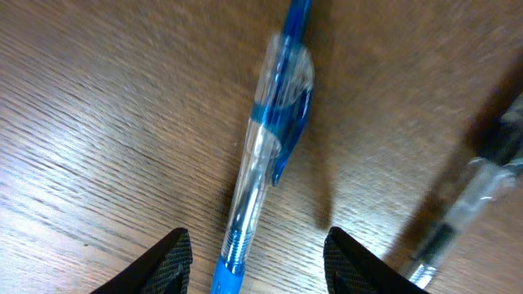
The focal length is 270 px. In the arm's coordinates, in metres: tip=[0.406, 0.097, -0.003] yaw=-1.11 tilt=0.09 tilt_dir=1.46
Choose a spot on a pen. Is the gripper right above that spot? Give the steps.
Pen: at (283, 89)
Going straight down, the gripper lands at: (261, 228)
Error right in the image ≈ 0.006 m
Error up in the image ≈ 0.054 m
Image right, in the arm's axes = (cos(yaw), sin(yaw)) = (cos(-1.11), sin(-1.11)) = (0.445, -0.896)
Image up, in the arm's axes = (-sin(yaw), cos(yaw)) = (0.896, 0.445)
Move = error right × image right + error up × image up = 0.006 × (0.445, -0.896) + 0.054 × (0.896, 0.445) = (0.051, 0.019) m
Goal = tip + move = (0.406, 0.097) + (0.051, 0.019) = (0.457, 0.116) m
Length of the move = √(0.051² + 0.019²) = 0.054 m
Lined up (within 0.02 m)? 0.054 ≥ 0.02, so no
